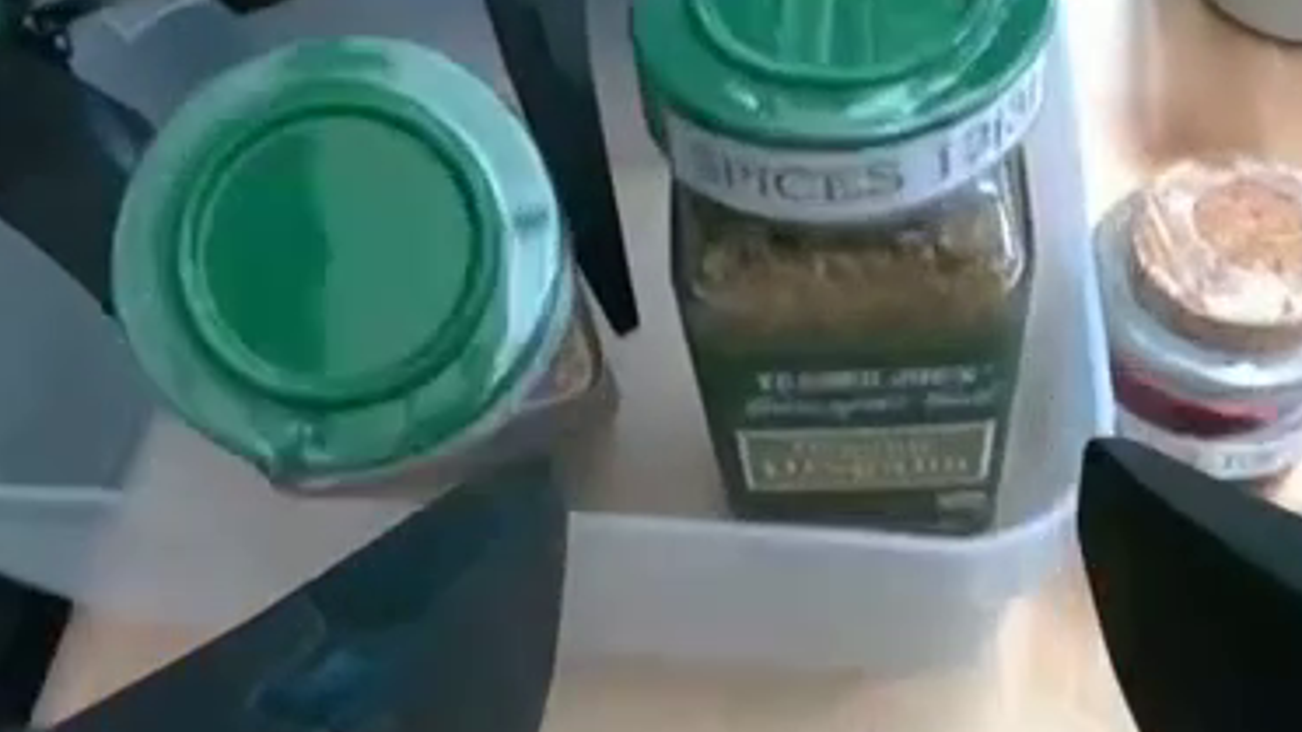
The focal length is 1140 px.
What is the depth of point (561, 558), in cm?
9.7
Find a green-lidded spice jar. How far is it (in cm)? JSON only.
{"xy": [845, 5], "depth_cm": 11.5}
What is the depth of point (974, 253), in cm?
11.9
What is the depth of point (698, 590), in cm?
15.8
